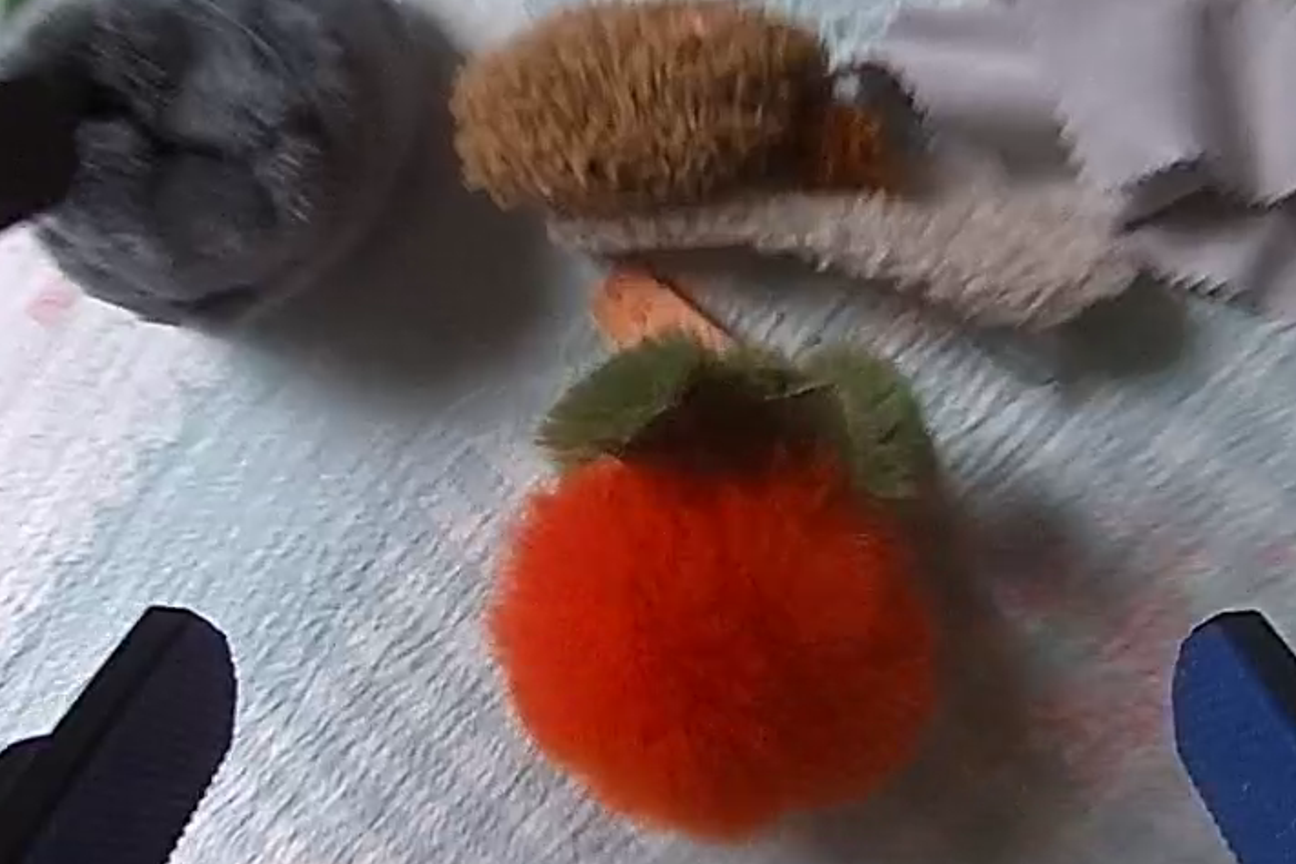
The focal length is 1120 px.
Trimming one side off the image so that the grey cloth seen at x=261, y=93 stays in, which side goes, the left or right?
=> right
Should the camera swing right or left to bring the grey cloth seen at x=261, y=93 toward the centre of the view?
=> left
